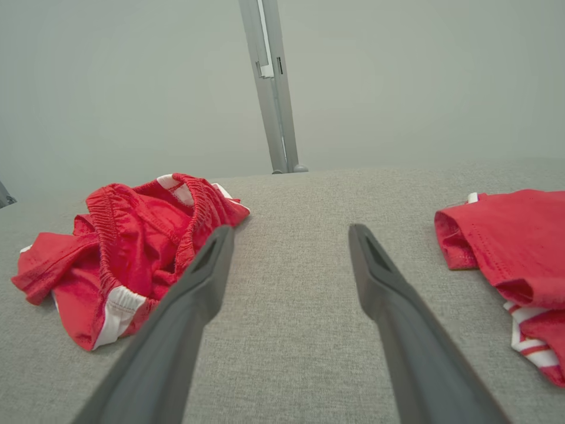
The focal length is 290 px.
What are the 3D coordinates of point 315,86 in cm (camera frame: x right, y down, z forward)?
(7.1, -27.3, 62.8)

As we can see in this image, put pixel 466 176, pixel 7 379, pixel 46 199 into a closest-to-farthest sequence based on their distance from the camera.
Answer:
pixel 7 379, pixel 466 176, pixel 46 199

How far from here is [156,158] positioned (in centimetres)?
77.9

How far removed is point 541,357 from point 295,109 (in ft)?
2.001

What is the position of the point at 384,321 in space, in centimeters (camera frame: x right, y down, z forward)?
(2.8, 3.0, 7.8)

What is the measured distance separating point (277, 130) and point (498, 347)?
1.960 feet

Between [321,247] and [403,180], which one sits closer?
[321,247]

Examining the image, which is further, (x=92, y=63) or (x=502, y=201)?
(x=92, y=63)

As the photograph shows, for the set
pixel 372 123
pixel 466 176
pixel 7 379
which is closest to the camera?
pixel 7 379

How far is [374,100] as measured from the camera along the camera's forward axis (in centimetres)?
62.0

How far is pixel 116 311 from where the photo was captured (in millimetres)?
218

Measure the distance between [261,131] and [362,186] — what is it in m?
0.398

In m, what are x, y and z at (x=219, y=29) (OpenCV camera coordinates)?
(-0.130, -0.374, 0.586)

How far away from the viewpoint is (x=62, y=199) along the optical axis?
19.48 inches

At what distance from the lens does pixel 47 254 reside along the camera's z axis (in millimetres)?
265

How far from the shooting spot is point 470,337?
0.619ft

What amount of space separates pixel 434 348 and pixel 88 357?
0.827 feet

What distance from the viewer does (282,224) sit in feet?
1.042

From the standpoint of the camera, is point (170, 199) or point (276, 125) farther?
point (276, 125)

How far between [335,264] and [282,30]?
0.519 m

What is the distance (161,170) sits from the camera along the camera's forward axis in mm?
798

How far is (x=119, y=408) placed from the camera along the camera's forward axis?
2.08 inches

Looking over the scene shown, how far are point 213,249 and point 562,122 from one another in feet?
2.494
